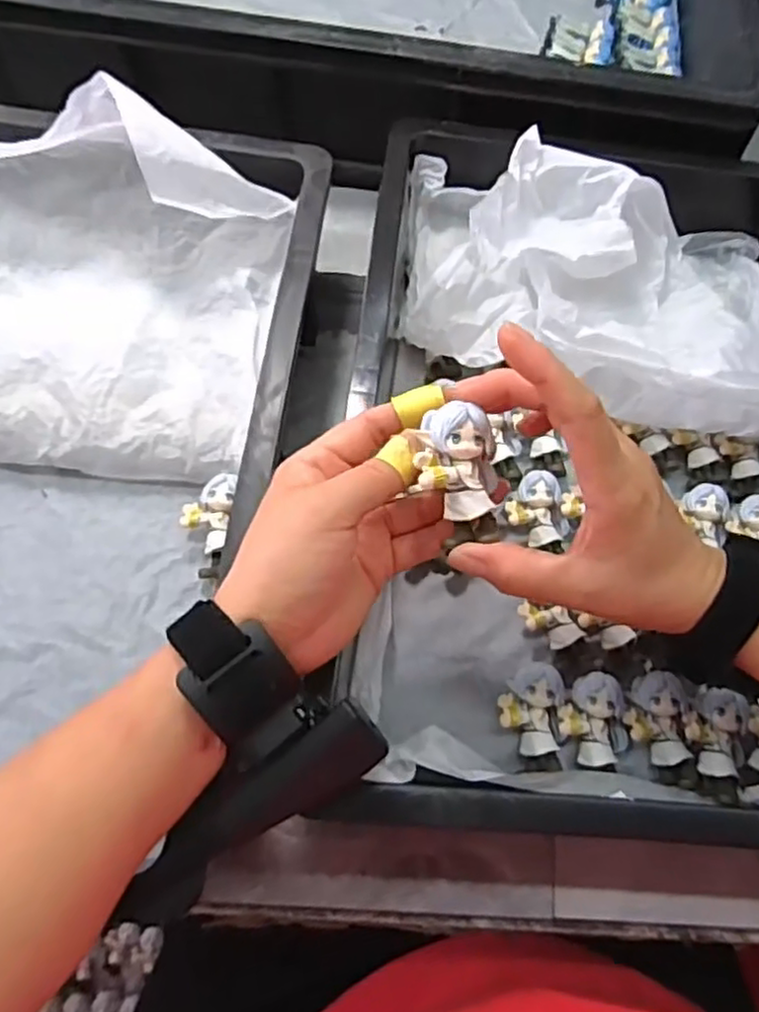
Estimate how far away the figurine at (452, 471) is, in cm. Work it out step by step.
Opposite edges: (448, 401), (479, 542)
True size ≈ 6.4 cm
Apparent size = √((479 − 448)² + (542 − 401)²) = 144 px
Focal length ≈ 690 px
Depth = focal length × true size / apparent size = 690 × 6.4 / 144 = 30.7 cm
